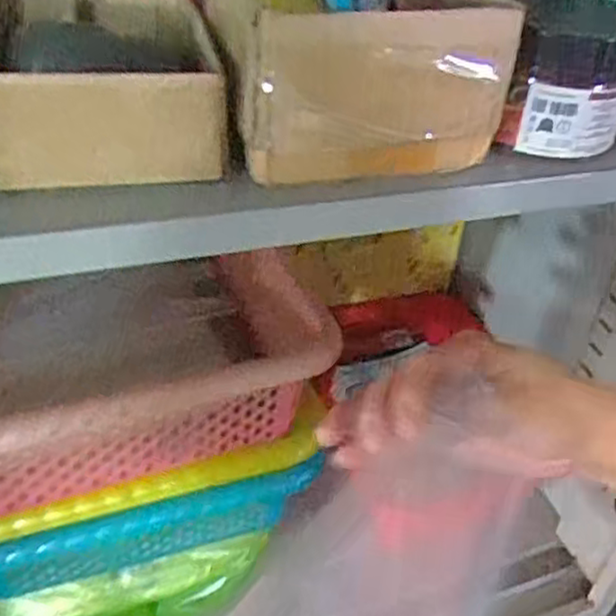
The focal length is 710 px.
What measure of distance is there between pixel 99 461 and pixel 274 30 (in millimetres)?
254

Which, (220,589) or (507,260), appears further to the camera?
(507,260)

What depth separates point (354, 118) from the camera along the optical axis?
320 mm

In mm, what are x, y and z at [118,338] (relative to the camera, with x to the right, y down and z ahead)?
(-135, 22, 527)

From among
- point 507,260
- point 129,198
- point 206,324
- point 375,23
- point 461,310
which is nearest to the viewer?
point 375,23

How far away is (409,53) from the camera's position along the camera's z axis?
31.0cm

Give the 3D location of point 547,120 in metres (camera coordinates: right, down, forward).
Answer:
(0.127, -0.099, 0.368)

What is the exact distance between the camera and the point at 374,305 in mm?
783

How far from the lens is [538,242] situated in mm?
586

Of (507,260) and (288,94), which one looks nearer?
(288,94)

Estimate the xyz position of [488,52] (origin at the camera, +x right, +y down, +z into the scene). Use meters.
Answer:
(0.082, -0.116, 0.318)

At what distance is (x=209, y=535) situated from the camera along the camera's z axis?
53.1 centimetres

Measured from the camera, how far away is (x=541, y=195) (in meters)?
0.381

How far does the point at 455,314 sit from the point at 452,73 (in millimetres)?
517

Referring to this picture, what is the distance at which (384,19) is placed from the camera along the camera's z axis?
30.1 centimetres

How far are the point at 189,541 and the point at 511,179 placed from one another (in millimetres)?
348

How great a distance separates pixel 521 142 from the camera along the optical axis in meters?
0.378

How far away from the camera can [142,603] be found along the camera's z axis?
21.86 inches

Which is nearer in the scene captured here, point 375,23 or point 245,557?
point 375,23

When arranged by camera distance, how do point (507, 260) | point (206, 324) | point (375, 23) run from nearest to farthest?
point (375, 23)
point (206, 324)
point (507, 260)

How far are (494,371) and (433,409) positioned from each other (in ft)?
0.151

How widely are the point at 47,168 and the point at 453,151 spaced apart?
188mm

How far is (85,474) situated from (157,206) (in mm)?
173
